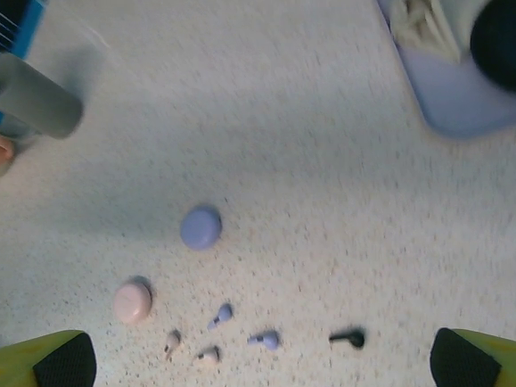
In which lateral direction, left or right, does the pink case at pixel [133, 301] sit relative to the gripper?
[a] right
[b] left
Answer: [b] left
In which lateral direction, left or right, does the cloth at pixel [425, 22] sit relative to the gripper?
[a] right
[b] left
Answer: [a] right
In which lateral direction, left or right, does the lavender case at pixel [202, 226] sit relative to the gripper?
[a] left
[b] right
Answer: [a] left
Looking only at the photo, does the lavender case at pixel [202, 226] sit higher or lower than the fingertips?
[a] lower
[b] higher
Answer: [b] higher
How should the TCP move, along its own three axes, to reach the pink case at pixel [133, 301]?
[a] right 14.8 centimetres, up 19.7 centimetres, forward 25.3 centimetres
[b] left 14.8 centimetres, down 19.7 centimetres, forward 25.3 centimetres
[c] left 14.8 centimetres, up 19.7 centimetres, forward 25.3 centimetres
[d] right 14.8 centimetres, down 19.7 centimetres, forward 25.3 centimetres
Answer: [b] left 14.8 centimetres, down 19.7 centimetres, forward 25.3 centimetres
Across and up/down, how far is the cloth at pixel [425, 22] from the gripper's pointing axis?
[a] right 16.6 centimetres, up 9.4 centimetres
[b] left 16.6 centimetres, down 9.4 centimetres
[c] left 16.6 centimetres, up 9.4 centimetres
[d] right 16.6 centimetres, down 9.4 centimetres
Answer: [a] right 16.6 centimetres, up 9.4 centimetres
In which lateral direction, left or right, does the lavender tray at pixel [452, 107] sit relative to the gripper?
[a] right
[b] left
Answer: [a] right
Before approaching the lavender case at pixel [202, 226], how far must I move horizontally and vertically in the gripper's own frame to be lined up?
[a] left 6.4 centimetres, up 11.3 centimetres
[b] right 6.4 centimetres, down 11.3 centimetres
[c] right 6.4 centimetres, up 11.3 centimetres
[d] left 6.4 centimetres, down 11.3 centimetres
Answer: [d] left 6.4 centimetres, down 11.3 centimetres
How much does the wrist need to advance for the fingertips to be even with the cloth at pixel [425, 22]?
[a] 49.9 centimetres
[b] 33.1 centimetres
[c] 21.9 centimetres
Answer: [b] 33.1 centimetres
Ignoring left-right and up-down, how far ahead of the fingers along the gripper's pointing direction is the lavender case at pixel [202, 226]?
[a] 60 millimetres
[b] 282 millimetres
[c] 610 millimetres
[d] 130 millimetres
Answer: [b] 282 millimetres
